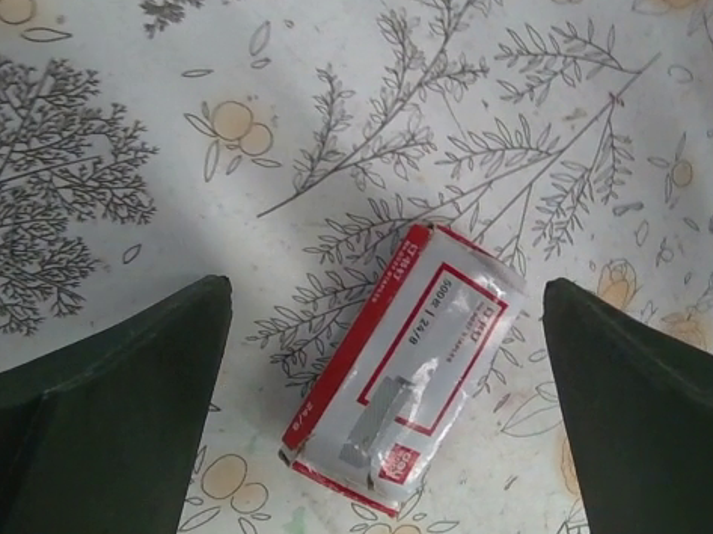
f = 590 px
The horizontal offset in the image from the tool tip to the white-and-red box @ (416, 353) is 9 mm to the right.
